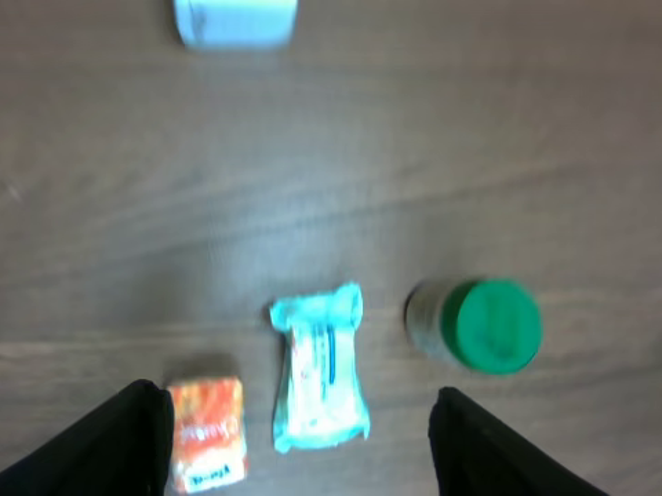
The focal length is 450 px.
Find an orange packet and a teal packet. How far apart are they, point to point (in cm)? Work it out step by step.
Orange packet: at (207, 466), depth ≈ 31.2 cm
Teal packet: at (320, 414), depth ≈ 33.3 cm
Difference in the image plane ≈ 8.5 cm
Depth difference = 33.3 − 31.2 = 2.1 cm
Total distance = √(difference in the image plane² + depth difference²) = √(8.5² + 2.1²) = 8.8 cm
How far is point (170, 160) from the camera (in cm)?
35.4
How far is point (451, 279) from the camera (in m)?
0.375
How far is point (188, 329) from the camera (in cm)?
34.6
